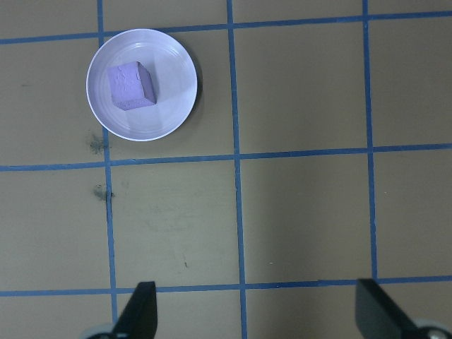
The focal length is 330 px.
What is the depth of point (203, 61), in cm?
60.0
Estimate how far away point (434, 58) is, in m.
0.584
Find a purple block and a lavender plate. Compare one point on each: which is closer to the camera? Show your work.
Purple block: pixel (130, 86), depth ≈ 53.9 cm
Lavender plate: pixel (172, 94), depth ≈ 59.7 cm
Compare the depths: 53.9 < 59.7
Answer: purple block
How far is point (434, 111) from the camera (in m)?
0.584
